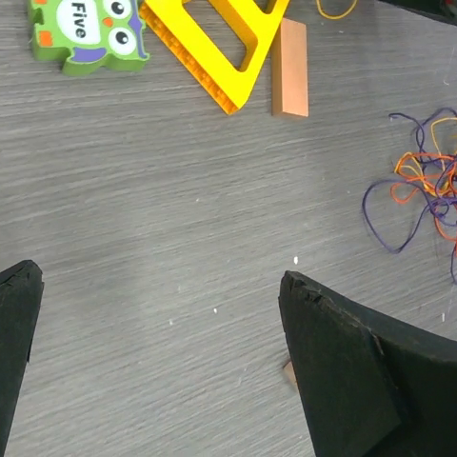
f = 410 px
Query: In the camera's view, which way, left or right, should the owl block at (86, 30) be pushed to move it toward the gripper?
Result: right
Query: If the little wooden block at (290, 66) is dragged toward the owl block at (86, 30), which side of the little wooden block at (290, 66) trails, left or right?
Result: right
